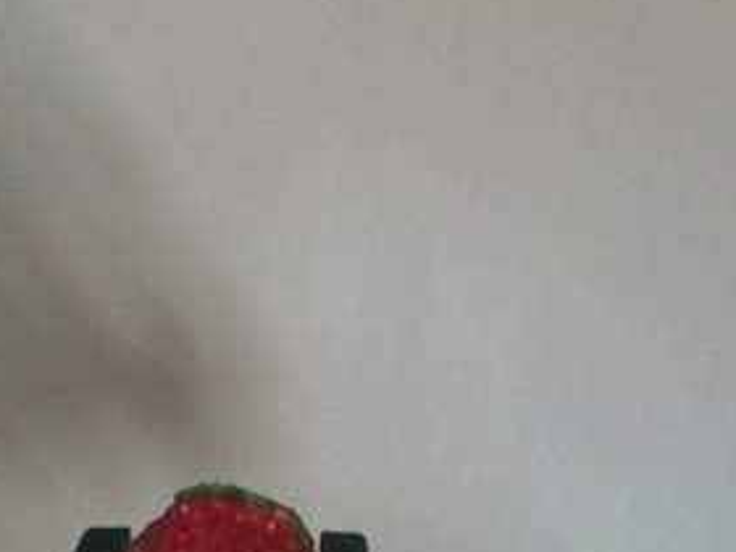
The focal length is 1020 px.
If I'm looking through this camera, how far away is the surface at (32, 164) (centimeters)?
18.9 cm.

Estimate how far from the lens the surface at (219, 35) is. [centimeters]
19.3 cm.

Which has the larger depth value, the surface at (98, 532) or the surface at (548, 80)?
The surface at (548, 80).

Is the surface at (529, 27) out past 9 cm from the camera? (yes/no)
Yes.

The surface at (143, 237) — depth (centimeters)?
19.5 cm.

